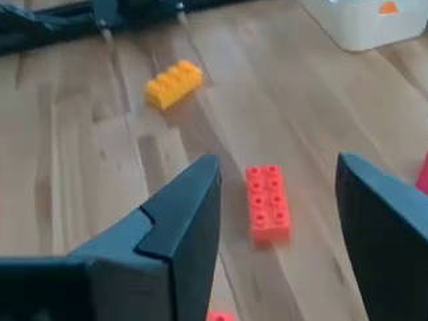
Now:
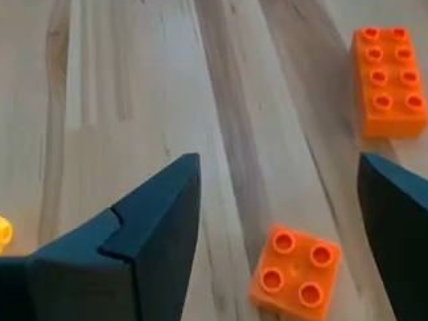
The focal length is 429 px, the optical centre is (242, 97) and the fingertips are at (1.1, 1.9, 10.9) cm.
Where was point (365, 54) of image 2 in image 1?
[250, 186]
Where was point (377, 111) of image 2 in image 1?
[257, 224]
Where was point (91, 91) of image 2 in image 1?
[70, 227]
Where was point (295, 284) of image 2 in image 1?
out of view
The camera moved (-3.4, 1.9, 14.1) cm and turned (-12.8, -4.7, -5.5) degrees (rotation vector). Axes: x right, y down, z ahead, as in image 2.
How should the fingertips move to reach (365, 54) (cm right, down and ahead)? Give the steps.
Same point in image 1: (250, 186)
Lens distortion: small
With the camera's turn undone = (250, 186) rotated by (12.8, 4.7, 5.5) degrees = (281, 91)
Parallax in x = 281 - 365 = -84 px
Pixels from centre = 281 - 242 = 39 px
Depth = (focal length × move right - pixels from centre × move ahead) / parallax = (429 × (-3.4) - 39 × 14.1) / (-84) = (-1458.6 - 549.9) / (-84) = -2008.5 / (-84) = 23.9 cm
Right of the camera = (x - centre x) × depth / focal length = (365 - 242) × 23.9 / 429 = 6.9 cm
Down from the camera = (y - centre y) × depth / focal length = (54 - 97) × 23.9 / 429 = -2.4 cm
From the fingertips = (right, down, depth) - fingertips = (6.9, -2.4, 23.9) - (1.1, 1.9, 10.9) = (5.8, -4.3, 13.0) cm
Between the fingers? no
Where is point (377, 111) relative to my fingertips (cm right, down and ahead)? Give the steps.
Same point in image 1: (257, 224)
Lens distortion: small
With the camera's turn undone = (257, 224) rotated by (12.8, 4.7, 5.5) degrees = (284, 128)
Parallax in x = 284 - 377 = -93 px
Pixels from centre = 284 - 242 = 42 px
Depth = (focal length × move right - pixels from centre × move ahead) / parallax = (429 × (-3.4) - 42 × 14.1) / (-93) = (-1458.6 - 592.2) / (-93) = -2050.8 / (-93) = 22.1 cm
Right of the camera = (x - centre x) × depth / focal length = (377 - 242) × 22.1 / 429 = 7.0 cm
Down from the camera = (y - centre y) × depth / focal length = (111 - 97) × 22.1 / 429 = 0.7 cm
From the fingertips = (right, down, depth) - fingertips = (7.0, 0.7, 22.1) - (1.1, 1.9, 10.9) = (5.9, -1.2, 11.2) cm
Between the fingers? no
